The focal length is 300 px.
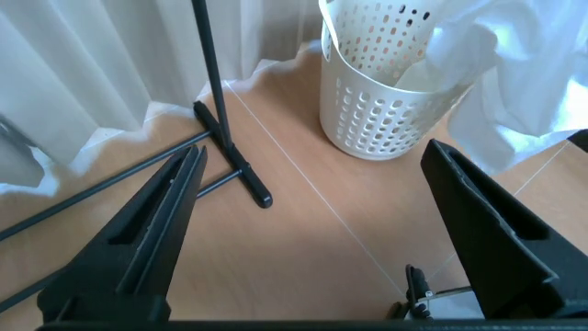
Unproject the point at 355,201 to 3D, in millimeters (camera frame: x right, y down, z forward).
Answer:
(170, 96, 802)

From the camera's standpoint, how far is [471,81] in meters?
0.544

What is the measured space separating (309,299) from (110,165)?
24.80 inches

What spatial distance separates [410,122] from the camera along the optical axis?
66.5 cm

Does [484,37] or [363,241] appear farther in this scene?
[363,241]

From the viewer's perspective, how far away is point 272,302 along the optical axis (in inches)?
26.20

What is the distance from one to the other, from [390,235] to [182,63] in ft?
2.252

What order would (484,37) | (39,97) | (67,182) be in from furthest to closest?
(67,182)
(39,97)
(484,37)

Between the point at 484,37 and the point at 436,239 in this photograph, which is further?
the point at 436,239

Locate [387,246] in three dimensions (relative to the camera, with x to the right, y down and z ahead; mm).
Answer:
(238, 201, 742)

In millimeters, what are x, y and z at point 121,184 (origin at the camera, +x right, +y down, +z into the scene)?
(-449, 50, 794)

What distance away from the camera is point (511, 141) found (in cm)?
51.6

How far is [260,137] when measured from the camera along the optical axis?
0.892 meters

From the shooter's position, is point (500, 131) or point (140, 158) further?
point (140, 158)

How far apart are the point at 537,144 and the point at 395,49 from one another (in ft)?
1.665

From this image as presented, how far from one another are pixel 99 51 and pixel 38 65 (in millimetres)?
123

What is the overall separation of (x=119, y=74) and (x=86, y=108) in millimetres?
128

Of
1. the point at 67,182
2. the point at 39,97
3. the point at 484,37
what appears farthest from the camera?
the point at 67,182

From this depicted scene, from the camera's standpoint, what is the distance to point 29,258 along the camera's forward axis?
69.3 cm

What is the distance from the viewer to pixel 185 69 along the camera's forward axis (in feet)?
2.575

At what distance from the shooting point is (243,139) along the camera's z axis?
88.6cm

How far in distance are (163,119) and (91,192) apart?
0.282 metres

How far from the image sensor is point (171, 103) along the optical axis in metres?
0.883
